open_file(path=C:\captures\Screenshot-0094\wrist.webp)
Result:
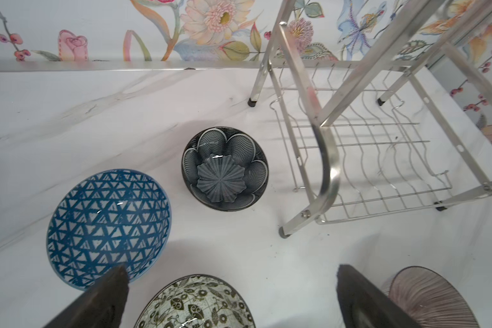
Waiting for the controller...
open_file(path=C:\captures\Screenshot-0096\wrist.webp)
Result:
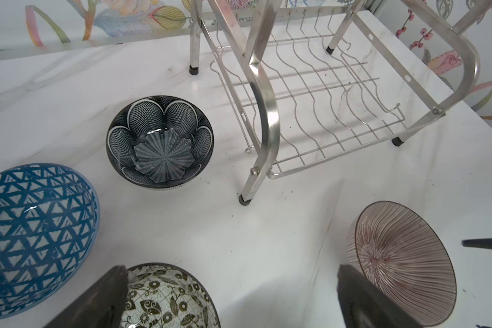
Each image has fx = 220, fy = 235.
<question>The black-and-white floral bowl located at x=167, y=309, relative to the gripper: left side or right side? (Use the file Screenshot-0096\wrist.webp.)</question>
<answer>left</answer>
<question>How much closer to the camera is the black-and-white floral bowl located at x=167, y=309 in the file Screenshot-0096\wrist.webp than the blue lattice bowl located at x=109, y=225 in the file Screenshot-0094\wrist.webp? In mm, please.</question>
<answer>56 millimeters</answer>
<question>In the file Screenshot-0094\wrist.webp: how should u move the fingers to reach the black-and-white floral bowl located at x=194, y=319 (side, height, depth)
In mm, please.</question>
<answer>41 millimeters left / 171 millimeters down / 78 millimeters forward</answer>
